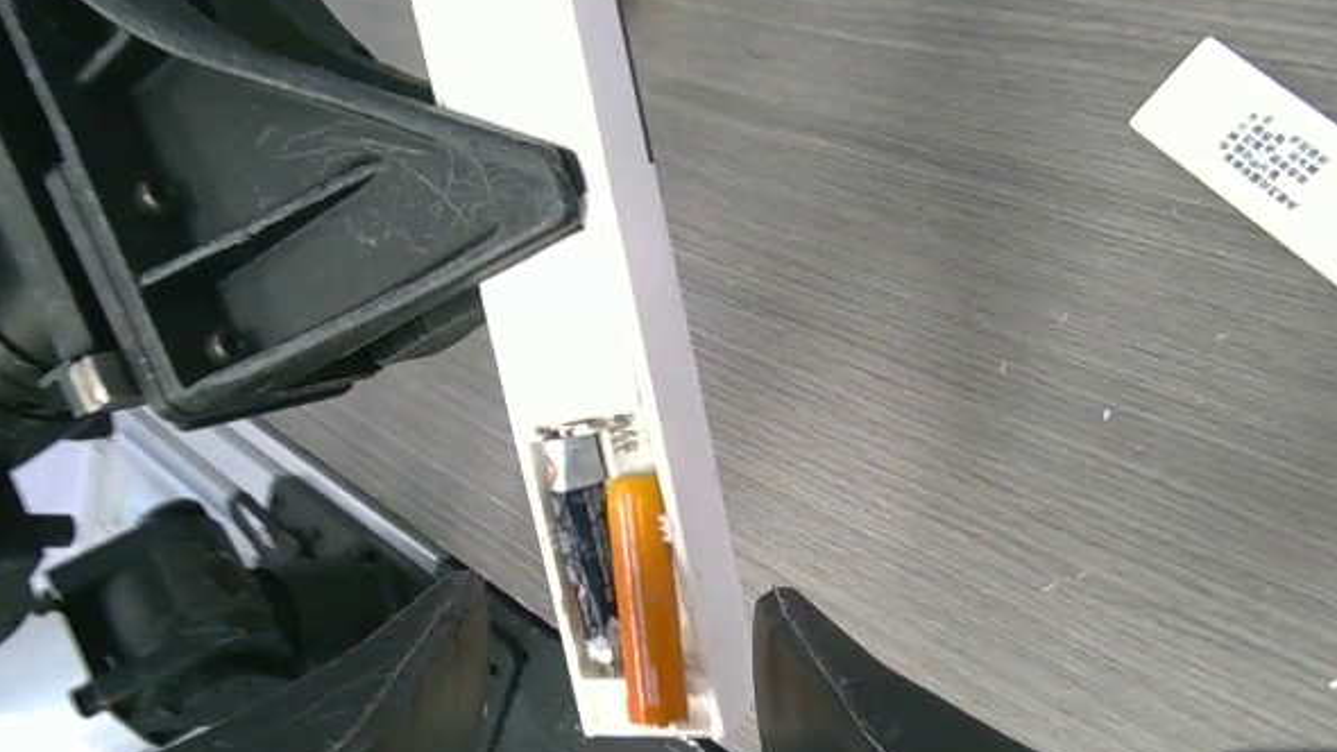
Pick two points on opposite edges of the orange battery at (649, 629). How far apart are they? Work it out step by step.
Physical size ~ 4.3 cm
Edge pixels: (634, 474), (660, 726)
Size in the image = sqrt((660 - 634)**2 + (726 - 474)**2) = 253 px
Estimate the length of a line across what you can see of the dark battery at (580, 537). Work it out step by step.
Physical size ~ 4.1 cm
Edge pixels: (573, 433), (589, 657)
Size in the image = sqrt((589 - 573)**2 + (657 - 433)**2) = 225 px
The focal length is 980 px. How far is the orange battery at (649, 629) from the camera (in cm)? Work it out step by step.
Distance = focal length * physical size / size in the image = 980 * 4.3 / 253 = 16.7 cm
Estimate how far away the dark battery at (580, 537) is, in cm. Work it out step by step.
Distance = focal length * physical size / size in the image = 980 * 4.1 / 225 = 17.9 cm
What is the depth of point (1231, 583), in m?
0.28
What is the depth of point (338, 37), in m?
0.21
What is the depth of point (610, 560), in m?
0.17
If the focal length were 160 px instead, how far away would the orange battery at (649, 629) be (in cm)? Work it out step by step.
Distance = focal length * physical size / size in the image = 160 * 4.3 / 253 = 2.7 cm
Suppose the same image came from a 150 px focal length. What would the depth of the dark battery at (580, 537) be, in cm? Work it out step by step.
Distance = focal length * physical size / size in the image = 150 * 4.1 / 225 = 2.7 cm
